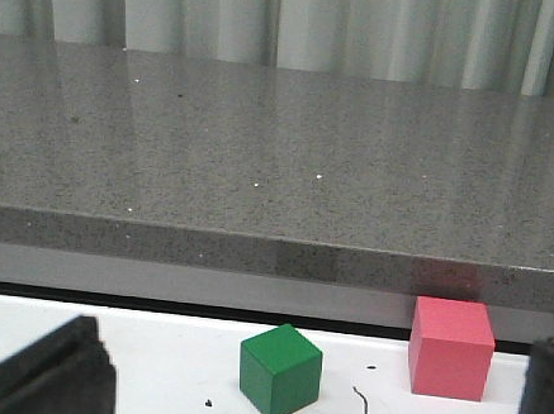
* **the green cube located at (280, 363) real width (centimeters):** 7.5
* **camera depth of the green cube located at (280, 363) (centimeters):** 47.5
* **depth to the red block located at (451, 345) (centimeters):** 50.4
